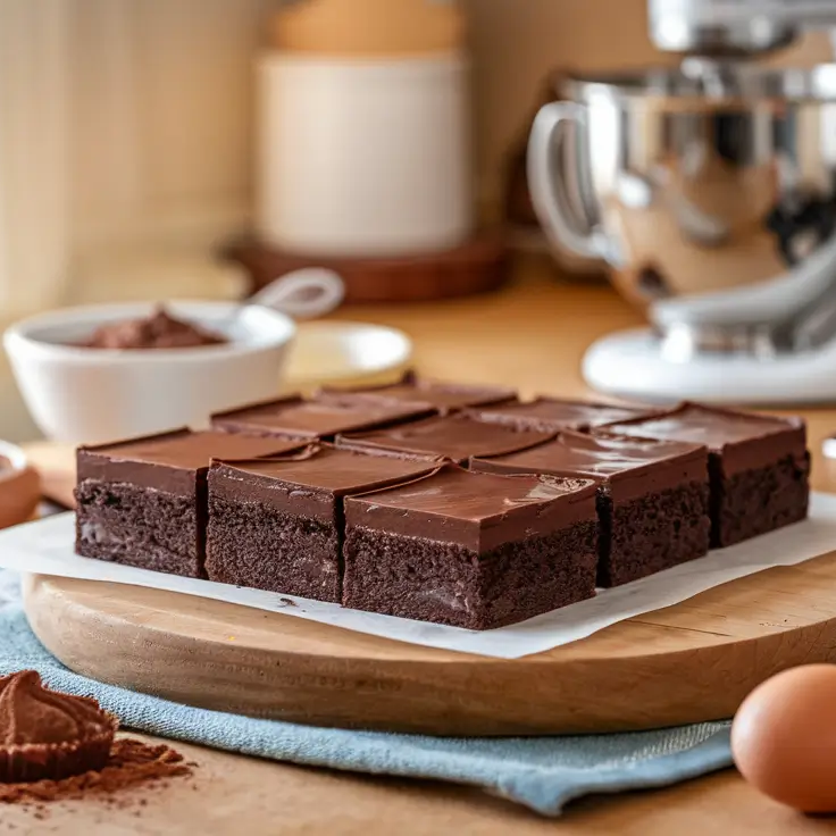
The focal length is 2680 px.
Which is more close to camera, the cocoa powder pile seen at (10, 734) or the white ceramic bowl seen at (142, 376)? The cocoa powder pile is nearer the lens.
How much depth separates the brownie square seen at (473, 549) from pixel (194, 373)? Approximately 29.1 centimetres.
Please determine how far apart the brownie square seen at (473, 549) and the white ceramic bowl seen at (142, 376) are. That's roughly 33.4 centimetres.
How far is pixel (687, 122) from me, looking through this camera? Approximately 144.1 centimetres.
does the camera sit more than 300 centimetres from pixel (713, 478)
Write 1 for yes and 0 for no. 0
Report the depth value at pixel (376, 610). Pixel (376, 610) sits about 100.1 centimetres away.
Judging from the image, how far is the cocoa powder pile seen at (10, 734) from pixel (713, 478)? I get 32.0 centimetres.
